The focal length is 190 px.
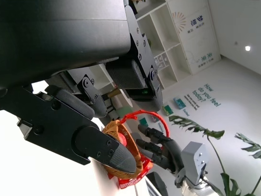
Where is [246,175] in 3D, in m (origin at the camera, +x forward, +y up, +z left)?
(2.316, -0.963, -1.446)

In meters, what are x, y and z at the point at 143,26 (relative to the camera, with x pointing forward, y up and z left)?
(3.786, 1.433, -0.270)

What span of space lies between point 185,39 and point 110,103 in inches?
77.54

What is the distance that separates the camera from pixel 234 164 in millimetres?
2470

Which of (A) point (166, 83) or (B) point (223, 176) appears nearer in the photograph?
(B) point (223, 176)

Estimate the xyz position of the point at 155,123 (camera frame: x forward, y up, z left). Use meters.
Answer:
(3.706, -0.497, -0.481)

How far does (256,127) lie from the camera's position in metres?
2.68

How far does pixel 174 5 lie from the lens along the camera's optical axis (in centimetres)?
346.4

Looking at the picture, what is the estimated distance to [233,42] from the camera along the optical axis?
3.43 metres

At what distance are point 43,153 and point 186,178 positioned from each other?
1.021 feet

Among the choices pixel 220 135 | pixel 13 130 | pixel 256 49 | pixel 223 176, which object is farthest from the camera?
pixel 256 49

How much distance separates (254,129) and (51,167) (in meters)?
3.02

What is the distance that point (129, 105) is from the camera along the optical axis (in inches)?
128.75

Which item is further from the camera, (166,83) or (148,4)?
(166,83)

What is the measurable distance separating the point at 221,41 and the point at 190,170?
3.99 m

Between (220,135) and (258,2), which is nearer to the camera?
(220,135)

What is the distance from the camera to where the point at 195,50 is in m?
3.93

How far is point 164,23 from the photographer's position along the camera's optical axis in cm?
379.0

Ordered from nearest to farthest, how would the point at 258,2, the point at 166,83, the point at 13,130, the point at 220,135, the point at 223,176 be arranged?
the point at 13,130 → the point at 223,176 → the point at 220,135 → the point at 258,2 → the point at 166,83

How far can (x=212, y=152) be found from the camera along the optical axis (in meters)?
2.74

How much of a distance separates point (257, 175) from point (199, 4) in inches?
116.54

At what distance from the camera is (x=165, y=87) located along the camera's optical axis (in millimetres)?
4356

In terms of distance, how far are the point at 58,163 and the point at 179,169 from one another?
0.27 meters
